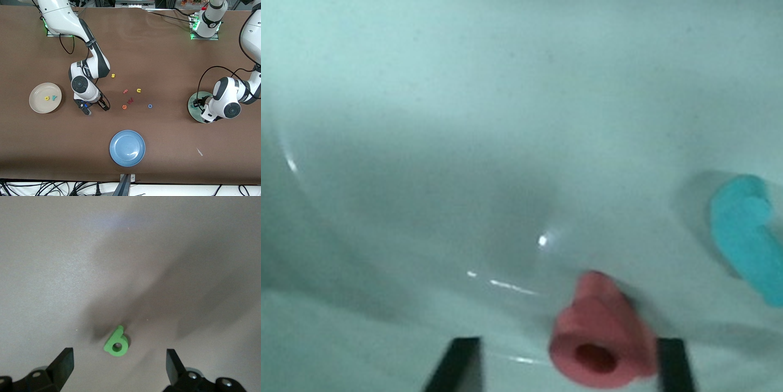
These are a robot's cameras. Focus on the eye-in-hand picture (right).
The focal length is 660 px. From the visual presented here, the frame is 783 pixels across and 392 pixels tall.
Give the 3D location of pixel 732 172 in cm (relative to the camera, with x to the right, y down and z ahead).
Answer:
(4.5, -0.5, 13.6)

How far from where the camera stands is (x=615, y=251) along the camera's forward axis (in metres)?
0.155

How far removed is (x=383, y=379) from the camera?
0.187 m

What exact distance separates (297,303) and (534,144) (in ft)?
0.260

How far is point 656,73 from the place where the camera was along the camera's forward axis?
0.414ft

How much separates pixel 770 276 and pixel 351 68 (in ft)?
0.331

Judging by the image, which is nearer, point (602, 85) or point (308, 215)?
point (602, 85)

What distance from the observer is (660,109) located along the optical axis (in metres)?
0.131

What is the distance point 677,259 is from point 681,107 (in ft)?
0.133

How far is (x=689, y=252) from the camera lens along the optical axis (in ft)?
0.494

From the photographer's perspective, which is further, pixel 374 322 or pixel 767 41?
pixel 374 322

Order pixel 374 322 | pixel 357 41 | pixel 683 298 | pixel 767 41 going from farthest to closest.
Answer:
1. pixel 374 322
2. pixel 683 298
3. pixel 357 41
4. pixel 767 41

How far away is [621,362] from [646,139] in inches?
2.38

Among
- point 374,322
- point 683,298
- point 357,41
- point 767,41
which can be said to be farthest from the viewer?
point 374,322

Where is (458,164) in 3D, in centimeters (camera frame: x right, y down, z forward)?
(-1.4, -0.7, 15.0)

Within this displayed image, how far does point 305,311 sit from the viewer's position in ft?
0.592

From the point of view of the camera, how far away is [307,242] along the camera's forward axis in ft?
0.565

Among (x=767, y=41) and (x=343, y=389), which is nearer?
(x=767, y=41)

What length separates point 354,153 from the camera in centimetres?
15.4

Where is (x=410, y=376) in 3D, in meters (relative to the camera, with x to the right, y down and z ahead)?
(-0.029, 0.048, 0.187)

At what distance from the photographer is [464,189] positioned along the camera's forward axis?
0.506 ft

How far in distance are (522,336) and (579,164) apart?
5.7cm

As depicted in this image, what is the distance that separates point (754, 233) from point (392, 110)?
3.27 inches
